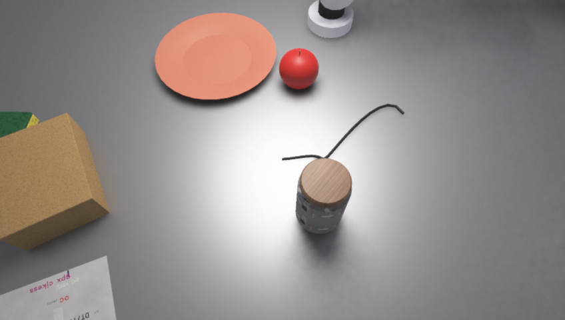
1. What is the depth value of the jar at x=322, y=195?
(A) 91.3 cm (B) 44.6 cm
B
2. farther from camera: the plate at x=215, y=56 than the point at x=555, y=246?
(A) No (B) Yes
B
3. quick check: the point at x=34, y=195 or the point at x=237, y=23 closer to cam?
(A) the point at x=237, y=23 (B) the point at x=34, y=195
B
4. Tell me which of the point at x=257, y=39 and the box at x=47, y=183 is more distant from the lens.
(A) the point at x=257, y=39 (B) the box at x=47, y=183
A
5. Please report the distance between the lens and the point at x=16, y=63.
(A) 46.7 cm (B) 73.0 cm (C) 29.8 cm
B
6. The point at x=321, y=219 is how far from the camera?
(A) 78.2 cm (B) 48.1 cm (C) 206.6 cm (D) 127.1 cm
B
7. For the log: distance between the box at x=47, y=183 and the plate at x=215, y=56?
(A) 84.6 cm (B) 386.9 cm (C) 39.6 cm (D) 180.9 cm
C
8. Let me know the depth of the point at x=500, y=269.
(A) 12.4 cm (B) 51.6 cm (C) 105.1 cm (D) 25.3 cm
B
